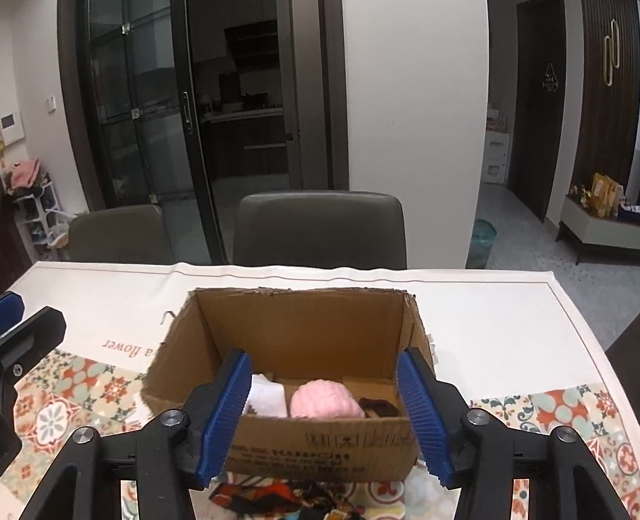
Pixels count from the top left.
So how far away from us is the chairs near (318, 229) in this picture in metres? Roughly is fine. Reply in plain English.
I'd say 0.67 metres.
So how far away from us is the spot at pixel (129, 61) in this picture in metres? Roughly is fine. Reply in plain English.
I'd say 1.21 metres.
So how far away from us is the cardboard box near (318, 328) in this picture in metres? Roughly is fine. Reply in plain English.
I'd say 0.34 metres.
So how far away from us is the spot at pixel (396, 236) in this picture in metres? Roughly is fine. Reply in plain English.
I'd say 0.64 metres.
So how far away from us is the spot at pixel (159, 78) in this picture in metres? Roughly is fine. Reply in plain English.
I'd say 1.27 metres.
